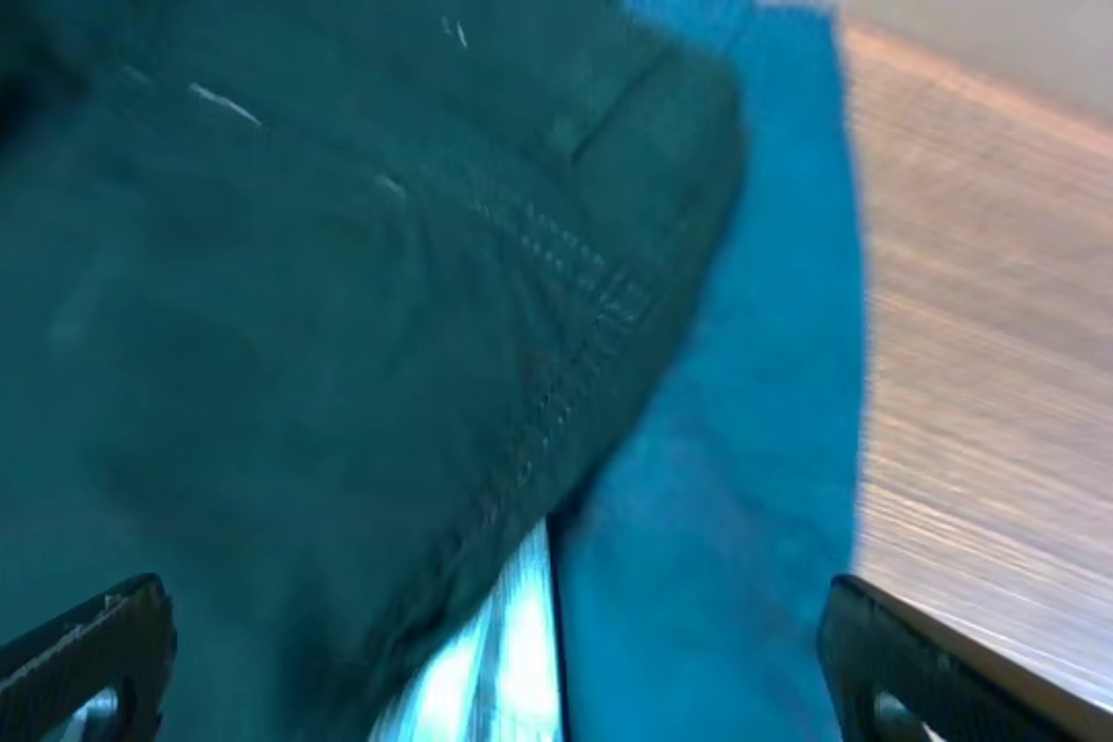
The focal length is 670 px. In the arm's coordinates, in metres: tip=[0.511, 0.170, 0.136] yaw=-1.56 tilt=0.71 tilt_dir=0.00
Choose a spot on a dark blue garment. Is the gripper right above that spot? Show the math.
Dark blue garment: pixel (710, 538)
Spot straight below the gripper: (496, 580)
Offset right in the image ~ 0.057 m
Offset up in the image ~ 0.010 m
Image right, in the arm's axes = (cos(yaw), sin(yaw)) = (cos(-1.56), sin(-1.56)) = (0.011, -1.000)
Image up, in the arm's axes = (-sin(yaw), cos(yaw)) = (1.000, 0.011)
Move = offset right * image right + offset up * image up = 0.057 * (0.011, -1.000) + 0.010 * (1.000, 0.011) = (0.011, -0.057) m
New position = tip + move = (0.511, 0.170) + (0.011, -0.057) = (0.522, 0.113) m
Distance to move = sqrt(0.011**2 + (-0.057)**2) = 0.058 m
Lined up (within 0.02 m)? 0.058 >= 0.02, so no
